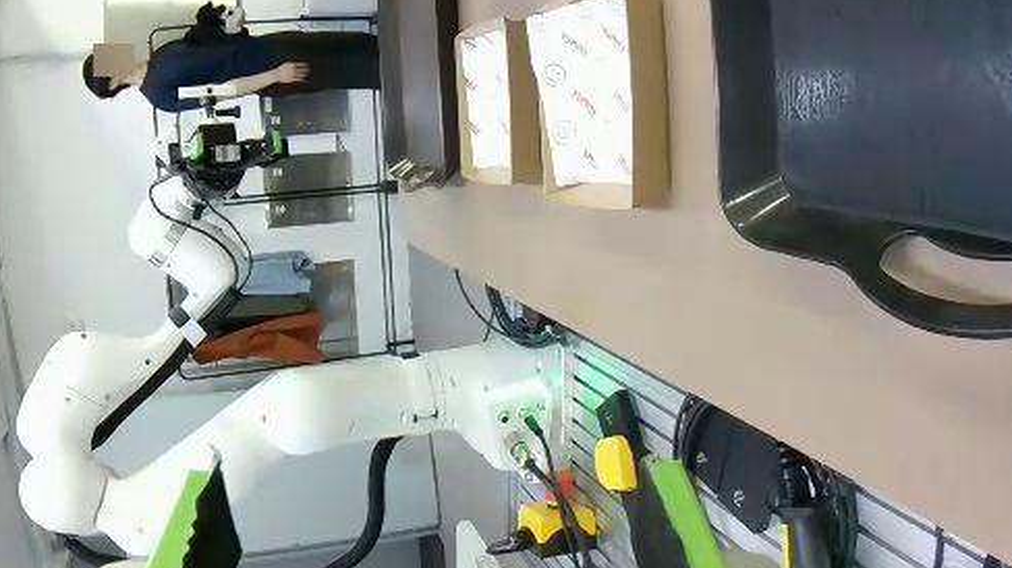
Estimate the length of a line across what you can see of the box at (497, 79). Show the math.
Actual span ~ 14.9 cm
Edges: (495, 19), (502, 183)
Apparent span = sqrt((502 - 495)**2 + (183 - 19)**2) = 164 px
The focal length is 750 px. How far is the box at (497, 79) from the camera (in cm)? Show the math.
Depth = focal length * actual span / apparent span = 750 * 14.9 / 164 = 68.1 cm
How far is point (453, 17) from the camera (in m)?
0.794
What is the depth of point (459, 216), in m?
0.867
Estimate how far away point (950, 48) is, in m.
0.232
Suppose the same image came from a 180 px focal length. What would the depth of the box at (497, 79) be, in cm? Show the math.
Depth = focal length * actual span / apparent span = 180 * 14.9 / 164 = 16.4 cm
